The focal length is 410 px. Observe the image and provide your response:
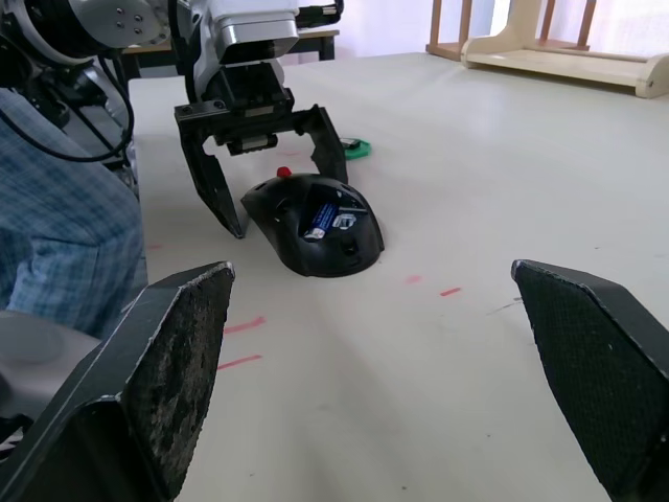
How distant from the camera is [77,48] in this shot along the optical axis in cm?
30.1

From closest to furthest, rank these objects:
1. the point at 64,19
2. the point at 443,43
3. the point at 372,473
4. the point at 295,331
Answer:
1. the point at 372,473
2. the point at 295,331
3. the point at 64,19
4. the point at 443,43

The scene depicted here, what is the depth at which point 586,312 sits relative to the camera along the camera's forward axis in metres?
0.073

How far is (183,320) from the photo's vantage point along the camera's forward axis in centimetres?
7.2

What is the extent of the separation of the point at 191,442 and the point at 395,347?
110mm

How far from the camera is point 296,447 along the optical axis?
0.133 meters

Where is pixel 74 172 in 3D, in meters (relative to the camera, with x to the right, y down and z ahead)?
(-0.378, -0.111, 0.593)

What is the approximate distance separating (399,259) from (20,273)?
0.679 m

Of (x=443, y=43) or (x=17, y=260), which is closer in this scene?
(x=17, y=260)

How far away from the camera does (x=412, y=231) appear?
0.828 ft

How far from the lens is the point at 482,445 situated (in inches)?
5.12

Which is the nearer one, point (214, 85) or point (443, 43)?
point (214, 85)

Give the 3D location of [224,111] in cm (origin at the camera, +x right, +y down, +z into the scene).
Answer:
(-6.7, -8.3, 25.0)

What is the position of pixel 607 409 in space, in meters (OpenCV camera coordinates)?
(0.046, 0.027, 0.068)

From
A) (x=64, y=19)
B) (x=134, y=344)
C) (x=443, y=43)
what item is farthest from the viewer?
(x=443, y=43)

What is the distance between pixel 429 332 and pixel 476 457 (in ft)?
0.191

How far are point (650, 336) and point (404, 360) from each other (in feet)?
0.353

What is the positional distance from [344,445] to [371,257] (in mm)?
108

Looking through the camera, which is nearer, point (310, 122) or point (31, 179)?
point (310, 122)

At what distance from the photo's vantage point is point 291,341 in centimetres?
17.6

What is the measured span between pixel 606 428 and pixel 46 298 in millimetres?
764

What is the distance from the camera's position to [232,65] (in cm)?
24.3

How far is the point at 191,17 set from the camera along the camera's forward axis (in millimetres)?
239
